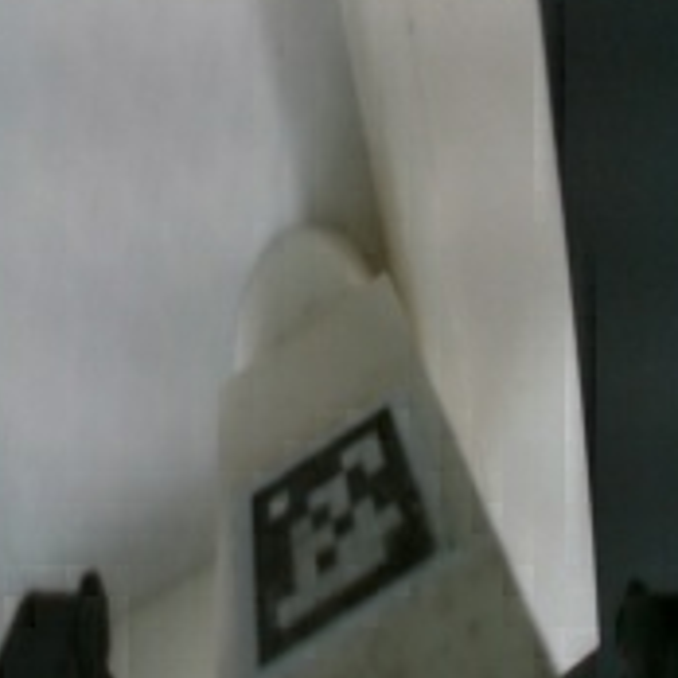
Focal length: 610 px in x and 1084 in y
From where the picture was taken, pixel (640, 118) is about 13.6 cm away.
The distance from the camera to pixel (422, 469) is 7.4 cm.
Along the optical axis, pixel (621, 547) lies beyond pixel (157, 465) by 2.8 cm.
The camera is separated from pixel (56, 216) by 11.7 cm.
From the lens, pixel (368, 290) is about 10.5 cm away.
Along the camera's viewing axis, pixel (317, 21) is 11.8 cm out.
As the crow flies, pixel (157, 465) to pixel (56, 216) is 3.6 cm.
